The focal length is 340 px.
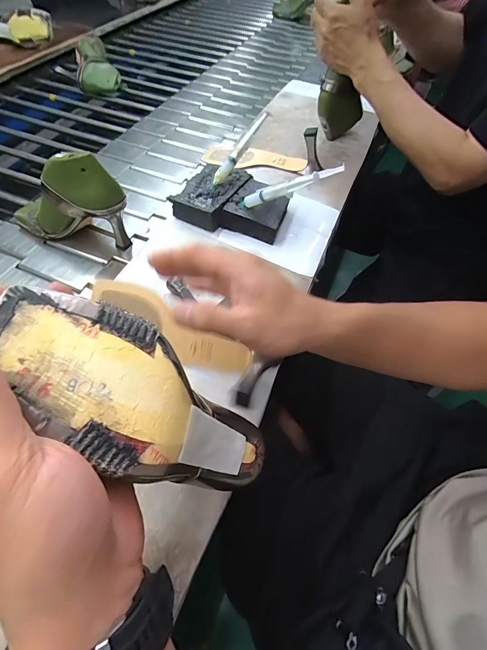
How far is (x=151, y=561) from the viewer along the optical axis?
0.939 feet

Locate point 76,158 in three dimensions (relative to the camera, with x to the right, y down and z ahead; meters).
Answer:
(-0.227, -0.227, 0.462)

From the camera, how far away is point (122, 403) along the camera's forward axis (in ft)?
0.581

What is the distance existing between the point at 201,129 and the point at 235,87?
11.24 inches

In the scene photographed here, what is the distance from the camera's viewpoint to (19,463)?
0.132m

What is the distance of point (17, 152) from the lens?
0.732m

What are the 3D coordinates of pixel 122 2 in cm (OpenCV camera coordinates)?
(-50.1, -133.7, 140.7)

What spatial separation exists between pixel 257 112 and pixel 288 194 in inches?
23.76

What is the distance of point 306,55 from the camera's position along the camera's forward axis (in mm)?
1141

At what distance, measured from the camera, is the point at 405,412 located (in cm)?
49.7

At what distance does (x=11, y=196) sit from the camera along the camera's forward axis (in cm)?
65.2

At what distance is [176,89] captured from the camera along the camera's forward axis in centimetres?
95.6

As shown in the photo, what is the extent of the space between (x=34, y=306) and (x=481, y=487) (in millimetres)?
448

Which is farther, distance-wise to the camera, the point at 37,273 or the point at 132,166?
the point at 132,166

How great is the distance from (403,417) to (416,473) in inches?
3.20

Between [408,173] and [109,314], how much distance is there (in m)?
0.835

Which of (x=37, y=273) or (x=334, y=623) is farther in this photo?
(x=37, y=273)

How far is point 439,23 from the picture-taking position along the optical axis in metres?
0.631

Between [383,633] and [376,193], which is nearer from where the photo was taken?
[383,633]

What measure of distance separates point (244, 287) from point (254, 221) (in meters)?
0.263

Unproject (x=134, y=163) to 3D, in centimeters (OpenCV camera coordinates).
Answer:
(-23.5, -34.8, 73.0)

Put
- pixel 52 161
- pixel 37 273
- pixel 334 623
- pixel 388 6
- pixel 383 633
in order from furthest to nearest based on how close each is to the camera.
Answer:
pixel 388 6, pixel 37 273, pixel 52 161, pixel 334 623, pixel 383 633

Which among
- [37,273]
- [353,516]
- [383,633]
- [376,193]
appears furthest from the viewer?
[376,193]
